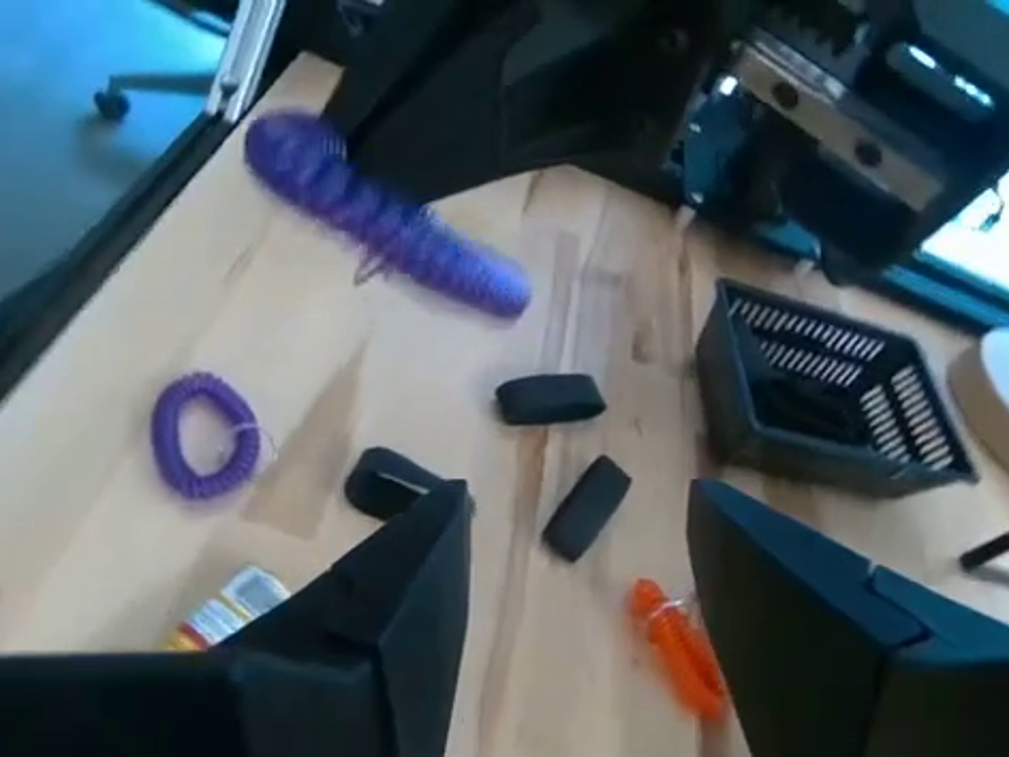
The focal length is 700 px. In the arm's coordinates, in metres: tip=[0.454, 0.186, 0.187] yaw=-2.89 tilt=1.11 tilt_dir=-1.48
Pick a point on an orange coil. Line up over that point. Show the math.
Orange coil: at (678, 640)
Going straight down, the gripper lands: below the picture
Error right in the picture ~ 0.119 m
Error up in the picture ~ 0.062 m
Picture right, in the arm's axes = (cos(yaw), sin(yaw)) = (cos(-2.89), sin(-2.89)) = (-0.969, -0.249)
Picture up, in the arm's axes = (-sin(yaw), cos(yaw)) = (0.249, -0.969)
Move = error right * picture right + error up * picture up = 0.119 * (-0.969, -0.249) + 0.062 * (0.249, -0.969) = (-0.100, -0.090) m
Goal = tip + move = (0.454, 0.186) + (-0.100, -0.090) = (0.354, 0.096) m
Length of the move = sqrt((-0.100)**2 + (-0.090)**2) = 0.135 m
Lined up to begin with (within 0.02 m)? 0.135 >= 0.02, so no
